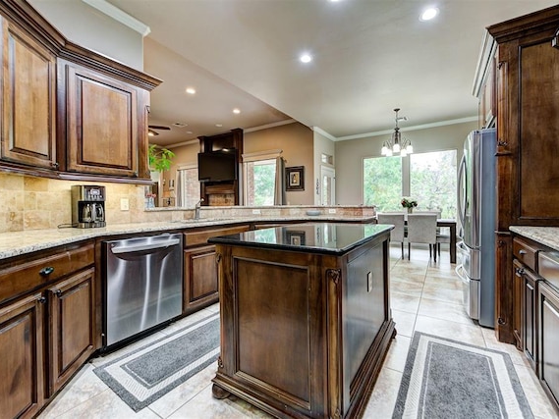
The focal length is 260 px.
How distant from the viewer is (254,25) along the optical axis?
8.70 feet

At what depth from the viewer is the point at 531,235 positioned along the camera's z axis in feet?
4.98

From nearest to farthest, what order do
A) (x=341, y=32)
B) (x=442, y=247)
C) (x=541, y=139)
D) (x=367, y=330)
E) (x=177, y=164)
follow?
1. (x=367, y=330)
2. (x=541, y=139)
3. (x=341, y=32)
4. (x=442, y=247)
5. (x=177, y=164)

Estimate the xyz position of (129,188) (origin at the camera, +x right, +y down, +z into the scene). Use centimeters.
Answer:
(-147, -20, 268)

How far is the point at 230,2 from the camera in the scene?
2333 millimetres

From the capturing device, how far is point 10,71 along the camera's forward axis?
163 centimetres

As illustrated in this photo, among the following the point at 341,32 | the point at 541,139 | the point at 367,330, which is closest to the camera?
the point at 367,330

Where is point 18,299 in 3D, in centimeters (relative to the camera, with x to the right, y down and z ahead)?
(-119, 41, 127)

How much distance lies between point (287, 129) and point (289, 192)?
1543 millimetres

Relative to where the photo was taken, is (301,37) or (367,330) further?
(301,37)

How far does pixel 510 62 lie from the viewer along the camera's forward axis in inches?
76.1

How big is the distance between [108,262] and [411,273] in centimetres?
385

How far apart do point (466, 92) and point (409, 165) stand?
2213 mm

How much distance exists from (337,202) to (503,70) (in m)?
5.33

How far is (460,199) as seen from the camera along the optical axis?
2635 mm

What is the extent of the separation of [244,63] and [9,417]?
3588 millimetres

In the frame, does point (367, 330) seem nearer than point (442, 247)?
Yes

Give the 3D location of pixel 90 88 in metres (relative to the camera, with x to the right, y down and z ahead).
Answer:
(-1.52, -0.98, 2.21)

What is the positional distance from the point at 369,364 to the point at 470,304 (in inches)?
56.1

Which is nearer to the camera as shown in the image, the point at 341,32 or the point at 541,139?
the point at 541,139

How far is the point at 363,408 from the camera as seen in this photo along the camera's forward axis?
133cm

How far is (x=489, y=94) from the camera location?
2.40 meters

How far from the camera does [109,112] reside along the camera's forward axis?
91.6 inches
